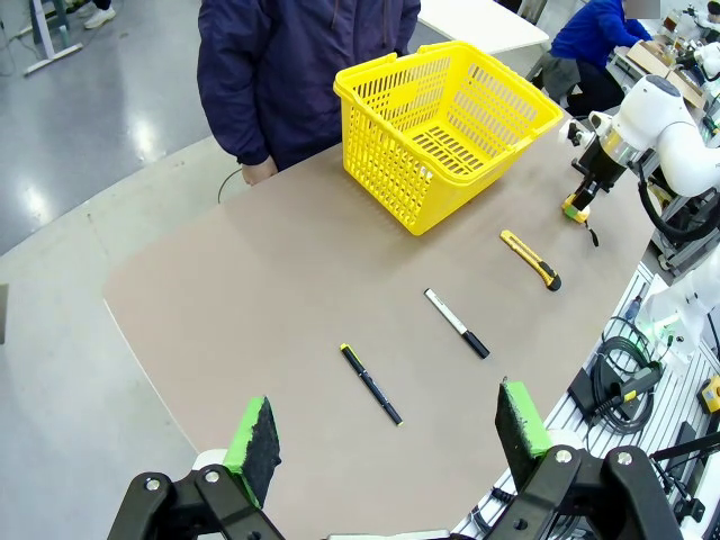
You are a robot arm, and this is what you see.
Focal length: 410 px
more distant of pixel (480,506) / pixel (278,521)	pixel (480,506)
more distant of pixel (586,165) / pixel (83,306)	pixel (83,306)
more distant of pixel (413,322) / pixel (601,268)	pixel (601,268)
camera depth of pixel (272,61)	26.7in
